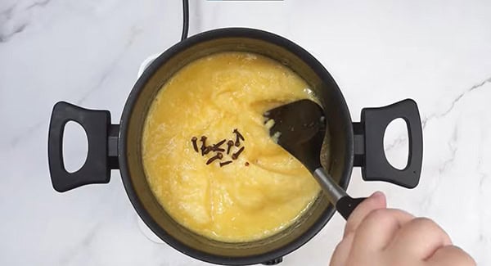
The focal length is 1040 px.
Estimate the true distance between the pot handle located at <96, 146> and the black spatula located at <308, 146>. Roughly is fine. approx. 20 centimetres
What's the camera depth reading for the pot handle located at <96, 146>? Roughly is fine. approx. 94 centimetres
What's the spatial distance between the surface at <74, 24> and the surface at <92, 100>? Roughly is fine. approx. 8 centimetres
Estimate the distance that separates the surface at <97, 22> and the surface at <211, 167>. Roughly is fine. approx. 21 centimetres
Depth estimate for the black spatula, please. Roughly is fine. approx. 97 centimetres
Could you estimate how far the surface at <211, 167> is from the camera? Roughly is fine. approx. 100 centimetres
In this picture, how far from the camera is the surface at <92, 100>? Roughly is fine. approx. 107 centimetres
